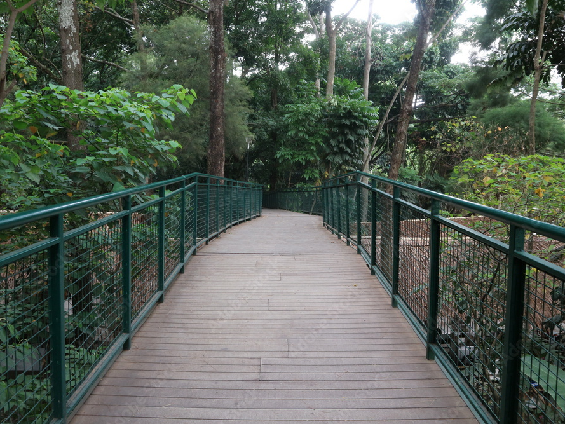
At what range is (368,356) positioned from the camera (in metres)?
2.94

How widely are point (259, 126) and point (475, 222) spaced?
17981 millimetres

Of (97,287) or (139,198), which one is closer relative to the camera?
(97,287)

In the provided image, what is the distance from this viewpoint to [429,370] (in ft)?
8.97

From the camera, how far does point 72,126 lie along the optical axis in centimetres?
422

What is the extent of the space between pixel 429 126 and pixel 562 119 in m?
11.1

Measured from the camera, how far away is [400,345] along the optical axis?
311cm

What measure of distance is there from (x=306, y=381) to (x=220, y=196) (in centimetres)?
560

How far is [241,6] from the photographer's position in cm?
2053

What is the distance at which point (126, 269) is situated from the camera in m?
2.93

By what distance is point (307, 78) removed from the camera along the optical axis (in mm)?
23181

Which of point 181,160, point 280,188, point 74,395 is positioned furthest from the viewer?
point 280,188

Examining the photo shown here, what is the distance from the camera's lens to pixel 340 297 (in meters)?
4.11

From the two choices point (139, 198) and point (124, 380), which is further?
point (139, 198)

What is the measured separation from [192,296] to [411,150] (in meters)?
26.6

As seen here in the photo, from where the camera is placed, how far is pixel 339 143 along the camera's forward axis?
19.1 meters

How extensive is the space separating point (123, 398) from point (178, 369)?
1.43 feet

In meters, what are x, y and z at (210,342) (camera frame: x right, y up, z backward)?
(-0.54, -0.99, -3.15)

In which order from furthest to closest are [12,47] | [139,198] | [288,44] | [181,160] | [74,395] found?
[288,44] > [181,160] > [12,47] > [139,198] > [74,395]

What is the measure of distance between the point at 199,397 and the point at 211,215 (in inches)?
195

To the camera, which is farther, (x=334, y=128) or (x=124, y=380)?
(x=334, y=128)

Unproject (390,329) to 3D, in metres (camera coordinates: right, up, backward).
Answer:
(0.87, -0.95, -3.39)

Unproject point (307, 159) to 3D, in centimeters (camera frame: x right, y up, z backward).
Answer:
(116, 248, -1965)
